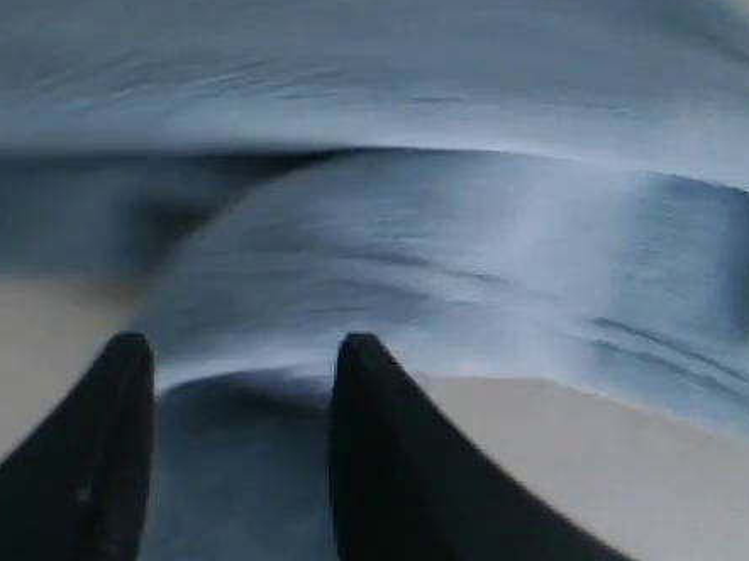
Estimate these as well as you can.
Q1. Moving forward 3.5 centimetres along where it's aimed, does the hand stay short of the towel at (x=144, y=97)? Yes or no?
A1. yes

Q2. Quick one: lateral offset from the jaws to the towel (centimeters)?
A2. 2.4 left

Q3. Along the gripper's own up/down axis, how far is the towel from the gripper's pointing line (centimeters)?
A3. 2.1 up

